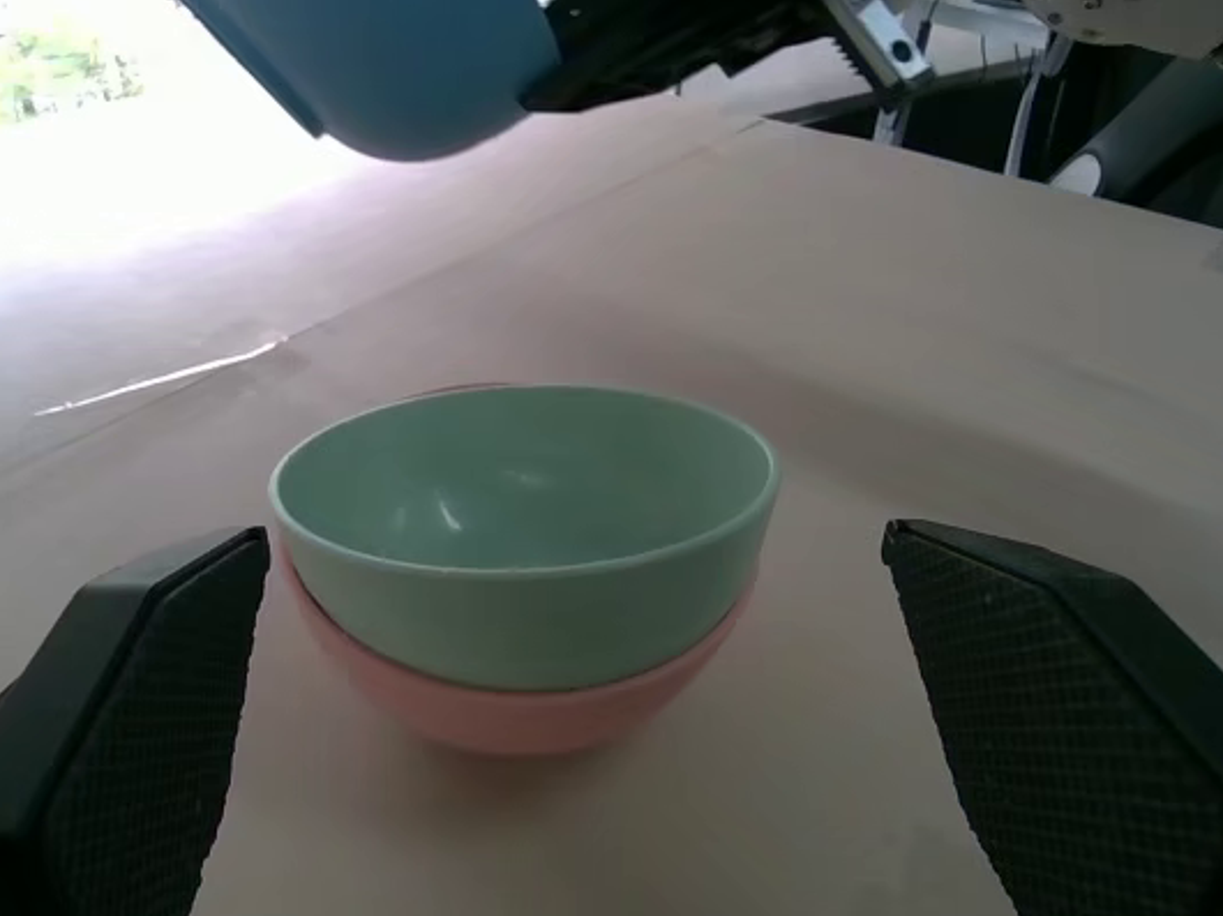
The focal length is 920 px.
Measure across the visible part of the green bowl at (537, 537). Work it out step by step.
True size ≈ 10.5 cm
Opposite edges: (284, 537), (762, 537)
Size in pixels = 762 − 284 = 478 px
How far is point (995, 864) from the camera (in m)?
0.08
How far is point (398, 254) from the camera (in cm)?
50.5
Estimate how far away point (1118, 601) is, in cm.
7.2
